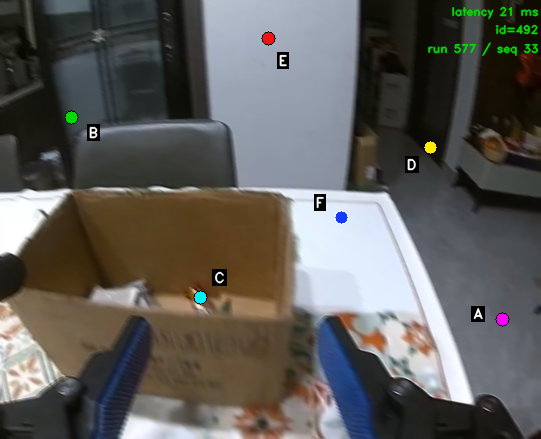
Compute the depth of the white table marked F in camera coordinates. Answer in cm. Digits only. 55.4
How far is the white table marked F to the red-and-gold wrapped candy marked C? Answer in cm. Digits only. 28.9
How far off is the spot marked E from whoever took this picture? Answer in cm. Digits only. 112.9
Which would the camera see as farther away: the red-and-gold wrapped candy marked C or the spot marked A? spot marked A
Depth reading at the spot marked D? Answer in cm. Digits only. 274.6
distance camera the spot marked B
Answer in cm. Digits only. 140.6
